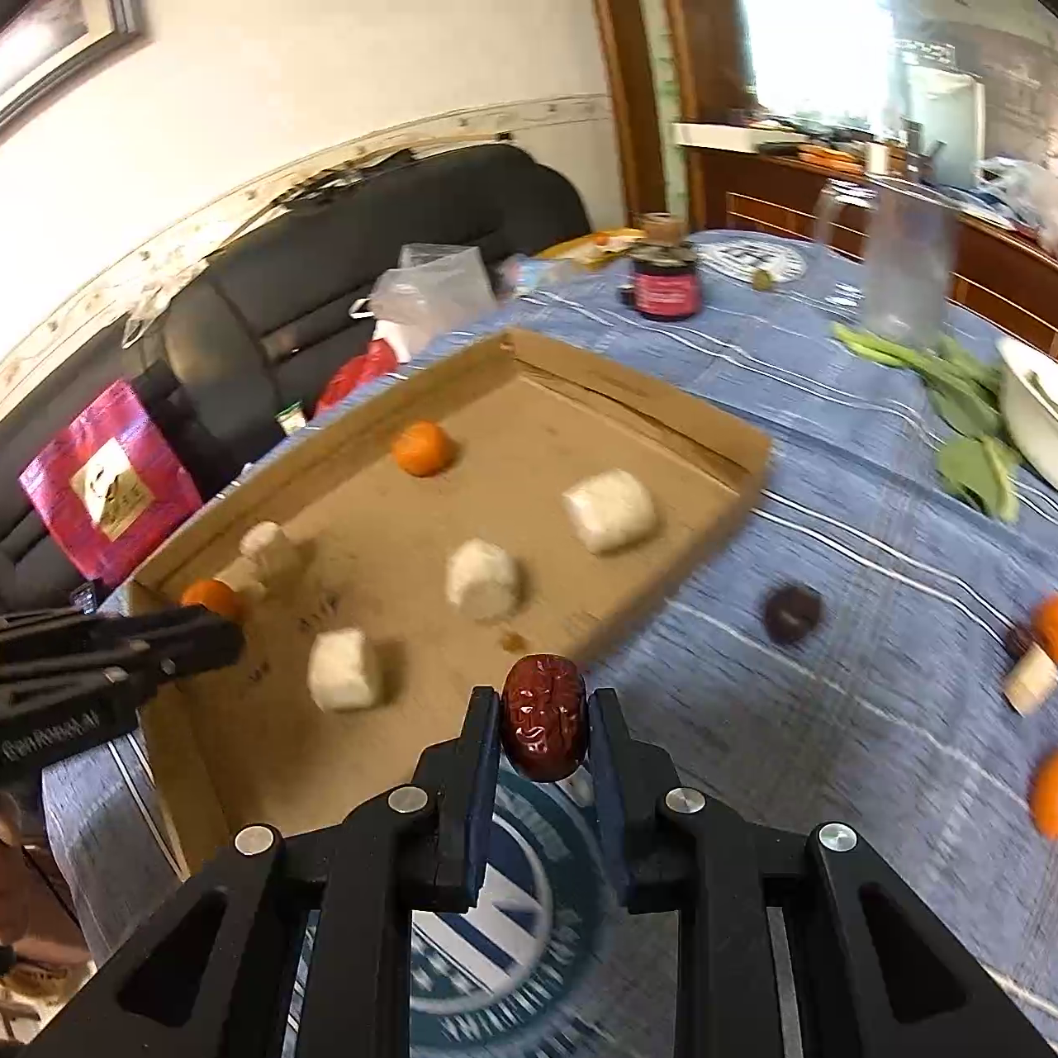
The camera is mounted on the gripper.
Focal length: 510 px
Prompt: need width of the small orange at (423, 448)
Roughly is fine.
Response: 0.03 m

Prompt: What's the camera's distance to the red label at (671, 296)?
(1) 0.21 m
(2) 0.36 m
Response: (2) 0.36 m

